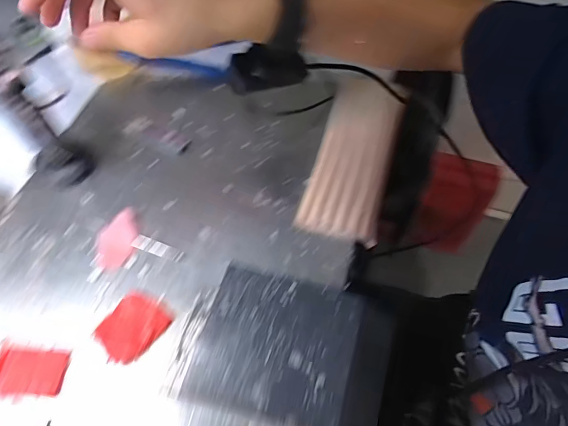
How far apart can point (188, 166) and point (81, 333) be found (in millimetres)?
179

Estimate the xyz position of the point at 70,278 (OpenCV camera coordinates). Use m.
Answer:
(-0.185, 0.057, 0.354)

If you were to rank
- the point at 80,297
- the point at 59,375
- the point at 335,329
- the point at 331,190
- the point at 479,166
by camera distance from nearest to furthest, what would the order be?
the point at 335,329
the point at 59,375
the point at 80,297
the point at 331,190
the point at 479,166

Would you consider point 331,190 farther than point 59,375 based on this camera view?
Yes

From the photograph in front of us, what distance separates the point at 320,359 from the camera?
23.8 cm

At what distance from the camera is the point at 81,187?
0.397 metres

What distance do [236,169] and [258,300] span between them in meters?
0.191

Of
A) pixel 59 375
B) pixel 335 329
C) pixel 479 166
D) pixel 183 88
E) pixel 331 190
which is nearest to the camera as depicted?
pixel 335 329

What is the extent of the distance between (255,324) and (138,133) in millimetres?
272

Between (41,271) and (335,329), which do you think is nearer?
(335,329)

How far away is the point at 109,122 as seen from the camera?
44.1 cm

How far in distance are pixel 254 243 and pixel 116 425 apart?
0.174 metres

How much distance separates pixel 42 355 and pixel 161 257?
4.47 inches

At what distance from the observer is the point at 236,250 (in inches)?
14.37

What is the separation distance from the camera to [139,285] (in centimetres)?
34.5

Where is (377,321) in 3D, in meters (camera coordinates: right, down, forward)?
(0.063, 0.073, 0.276)

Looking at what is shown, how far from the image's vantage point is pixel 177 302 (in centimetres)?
33.9

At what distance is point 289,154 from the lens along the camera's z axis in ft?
1.406

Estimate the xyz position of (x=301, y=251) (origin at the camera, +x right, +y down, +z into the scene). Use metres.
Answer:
(0.016, 0.035, 0.366)

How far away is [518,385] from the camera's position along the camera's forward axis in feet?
1.027

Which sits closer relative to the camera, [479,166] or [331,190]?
[331,190]

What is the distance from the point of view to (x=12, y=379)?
306 mm

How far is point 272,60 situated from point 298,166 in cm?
11.3
